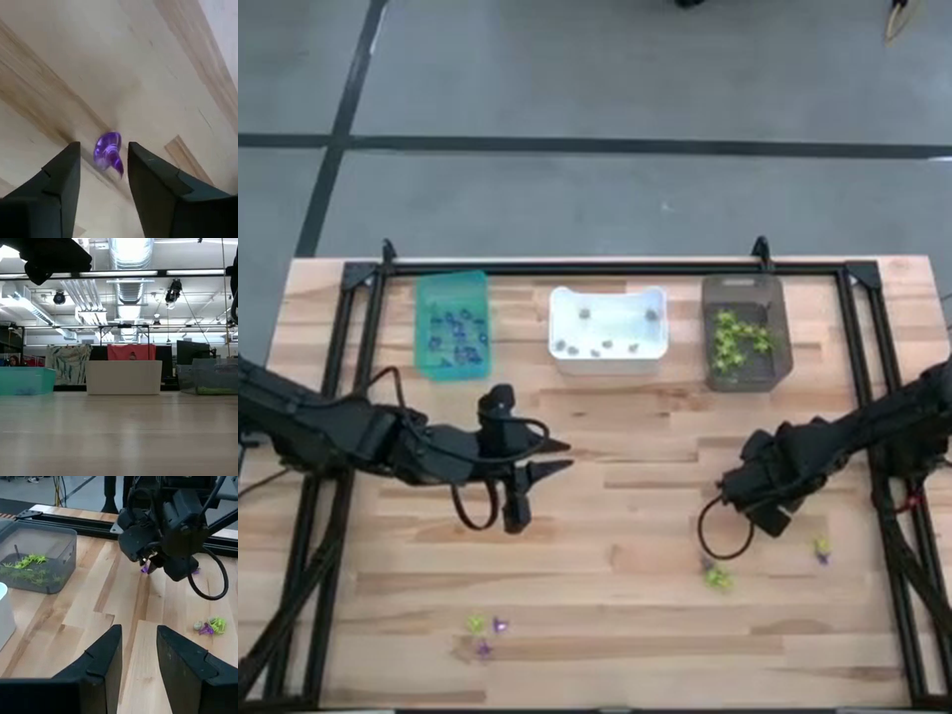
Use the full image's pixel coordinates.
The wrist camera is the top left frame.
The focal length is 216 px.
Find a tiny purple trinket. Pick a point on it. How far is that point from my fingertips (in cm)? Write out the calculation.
Where the fingertips would meet: pixel (108, 155), depth ~ 10.9 cm
Tiny purple trinket: pixel (109, 153), depth ~ 12.0 cm
Ahead = object depth - fingertip depth = 12.0 - 10.9 = 1.1 cm
Right of the fingertips ~ 0.1 cm
Down from the fingertips ~ 0.1 cm
Distance = sqrt(ahead**2 + right**2 + down**2) = sqrt(1.1**2 + 0.1**2 + 0.1**2) = 1.1 cm
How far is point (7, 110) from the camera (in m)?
0.098
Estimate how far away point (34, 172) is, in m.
0.115
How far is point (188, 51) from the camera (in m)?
0.109
